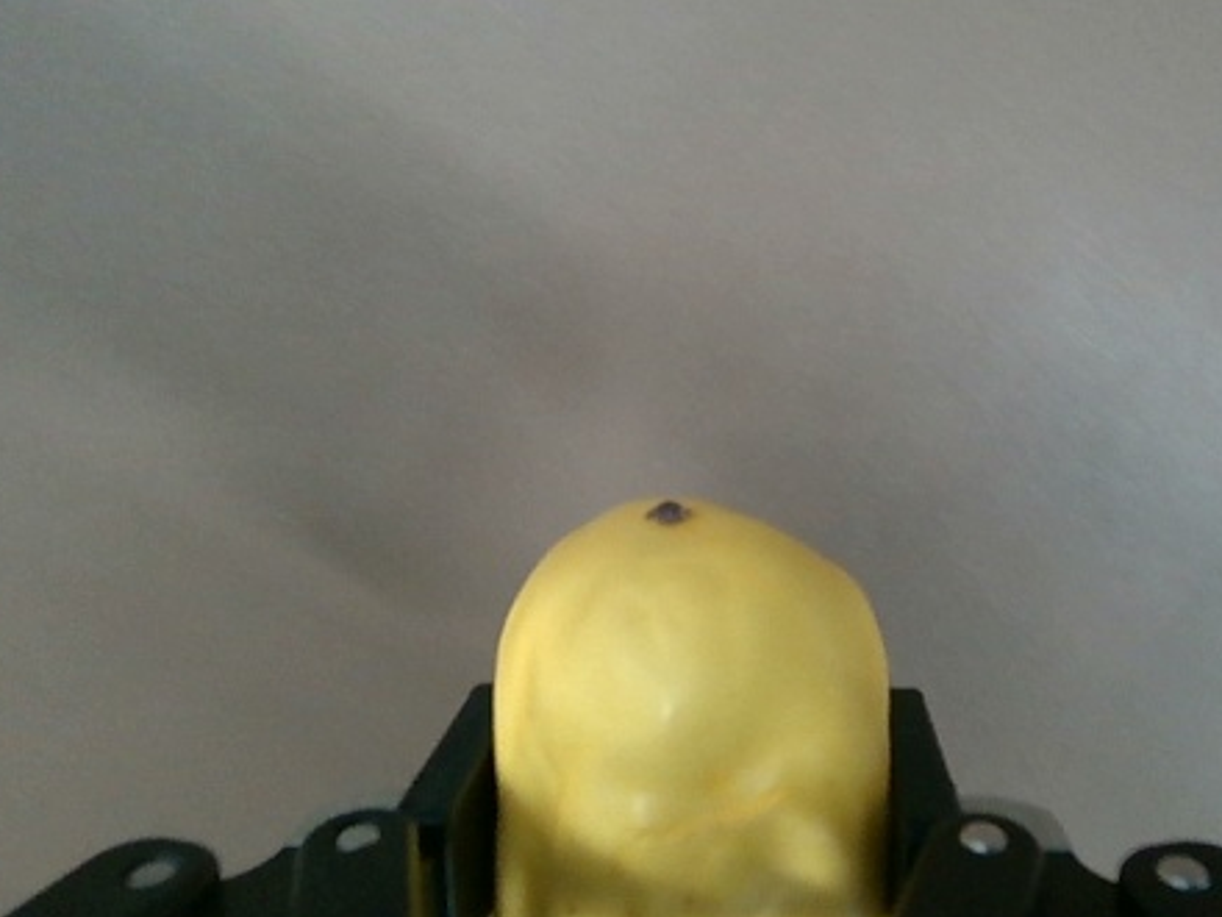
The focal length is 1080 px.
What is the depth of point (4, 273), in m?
0.23
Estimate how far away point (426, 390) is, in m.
0.25
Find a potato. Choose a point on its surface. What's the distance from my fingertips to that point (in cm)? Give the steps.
Where the fingertips would meet: pixel (698, 788), depth ≈ 16.4 cm
Potato: pixel (676, 759), depth ≈ 11.4 cm
Ahead = object depth - fingertip depth = 11.4 - 16.4 = -5.0 cm
Right of the fingertips ≈ 0.1 cm
Down from the fingertips ≈ -2.2 cm
Distance = √(ahead² + right² + down²) = √((-5.0)² + 0.1² + (-2.2)²) = 5.5 cm
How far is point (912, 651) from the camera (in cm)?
27.7
